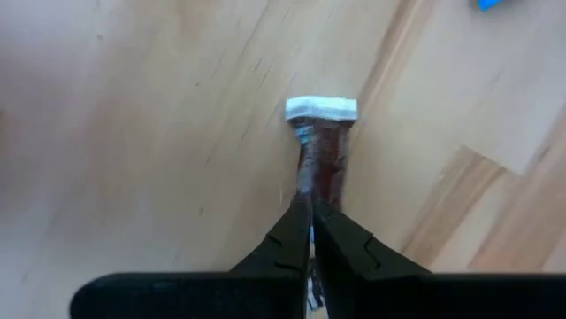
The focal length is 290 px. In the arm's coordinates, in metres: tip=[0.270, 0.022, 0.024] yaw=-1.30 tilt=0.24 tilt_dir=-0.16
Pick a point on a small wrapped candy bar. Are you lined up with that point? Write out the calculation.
Small wrapped candy bar: pixel (323, 142)
Going straight down, the gripper lands at: (301, 195)
Offset right in the picture ≈ 0.009 m
Offset up in the picture ≈ 0.025 m
Picture right, in the arm's axes = (cos(yaw), sin(yaw)) = (cos(-1.30), sin(-1.30)) = (0.267, -0.964)
Picture up, in the arm's axes = (-sin(yaw), cos(yaw)) = (0.964, 0.267)
Move = offset right · picture right + offset up · picture up = 0.009 · (0.267, -0.964) + 0.025 · (0.964, 0.267) = (0.027, -0.002) m
Goal = tip + move = (0.270, 0.022) + (0.027, -0.002) = (0.297, 0.020) m
Distance to move = √(0.027² + (-0.002)²) = 0.027 m
Lined up (within 0.02 m)? 0.027 ≥ 0.02, so no
